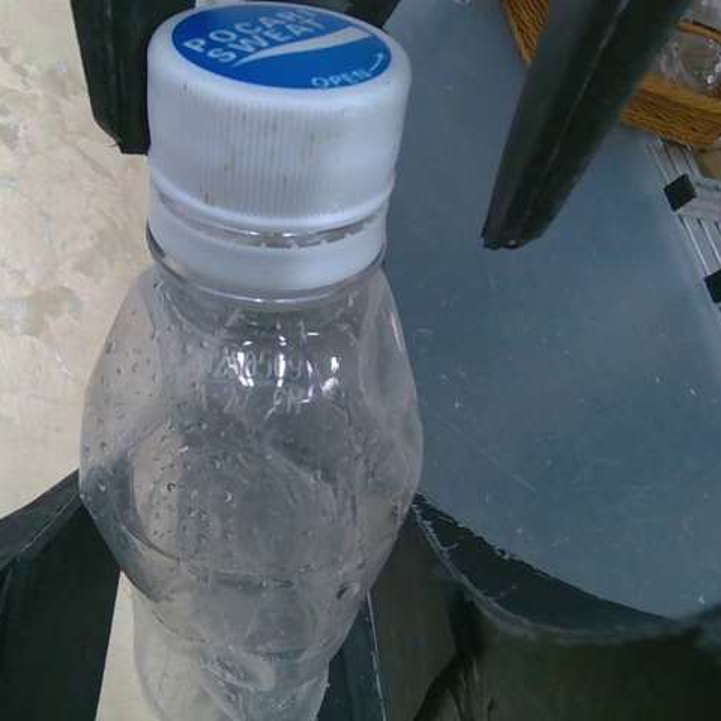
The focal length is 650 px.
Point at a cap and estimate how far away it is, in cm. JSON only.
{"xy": [278, 78], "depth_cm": 6.6}
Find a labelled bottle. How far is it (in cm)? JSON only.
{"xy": [251, 427], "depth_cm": 8.8}
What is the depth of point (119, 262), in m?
0.40
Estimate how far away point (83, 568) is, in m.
0.11
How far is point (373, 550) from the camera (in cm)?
10.5
